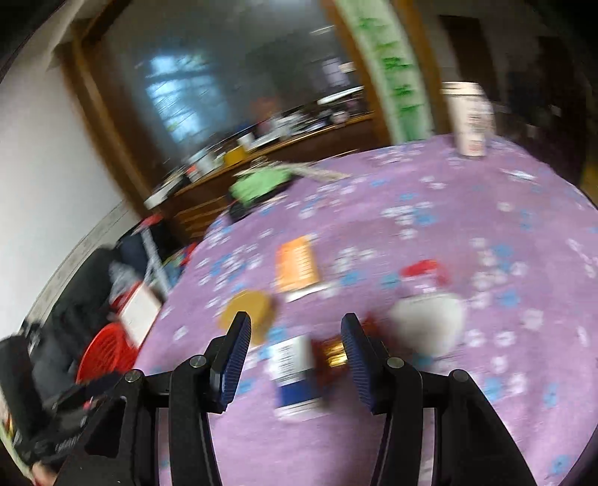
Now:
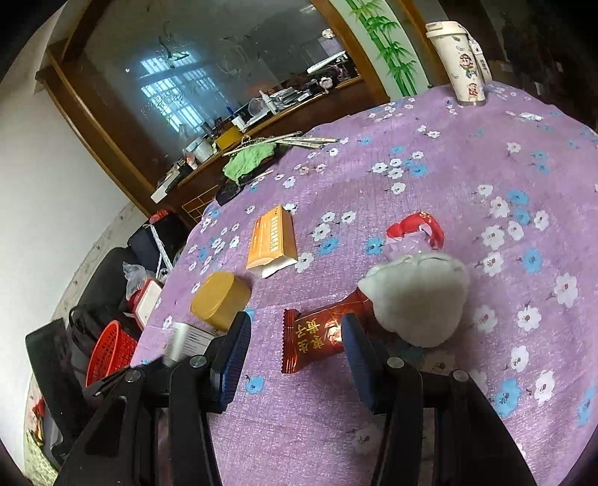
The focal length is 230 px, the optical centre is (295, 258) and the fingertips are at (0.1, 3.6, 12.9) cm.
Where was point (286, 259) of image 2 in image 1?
[313, 286]
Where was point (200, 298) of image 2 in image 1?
[228, 314]
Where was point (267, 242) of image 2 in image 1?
[296, 269]
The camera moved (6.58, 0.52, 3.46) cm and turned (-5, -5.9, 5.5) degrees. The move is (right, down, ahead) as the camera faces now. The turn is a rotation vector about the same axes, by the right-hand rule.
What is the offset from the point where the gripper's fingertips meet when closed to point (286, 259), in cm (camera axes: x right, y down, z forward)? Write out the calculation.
Match in image 1: (313, 286)
Lens distortion: small
Corrected for the turn = (313, 286) rotated by (5, 5.9, -5.5) degrees = (339, 263)
Parallax in x = 339 - 286 = 53 px
Pixels from centre = 339 - 295 = 44 px
Depth = (focal length * move right - pixels from centre * move ahead) / parallax = (230 * 6.58 - 44 * 3.46) / 53 = (1513.4 - 152.24) / 53 = 1361.16 / 53 = 25.7 cm
Right of the camera = (x - centre x) * depth / focal length = (286 - 295) * 25.7 / 230 = -1.0 cm
Down from the camera = (y - centre y) * depth / focal length = (259 - 258) * 25.7 / 230 = 0.1 cm
From the fingertips = (right, down, depth) - fingertips = (-1.0, 0.1, 25.7) - (0.1, 3.6, 12.9) = (-1.1, -3.5, 12.8) cm
Would closing now pinch that exact spot? no
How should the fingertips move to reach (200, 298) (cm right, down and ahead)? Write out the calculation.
Match in image 1: (228, 314)
Lens distortion: too large to triangulate
Depth by eye: about 25.7 cm
Right of the camera: about -11.3 cm
Down from the camera: about 4.8 cm
From the fingertips = (right, down, depth) - fingertips = (-11.3, 4.8, 25.7) - (0.1, 3.6, 12.9) = (-11.4, 1.2, 12.8) cm
Would closing now pinch that exact spot? no
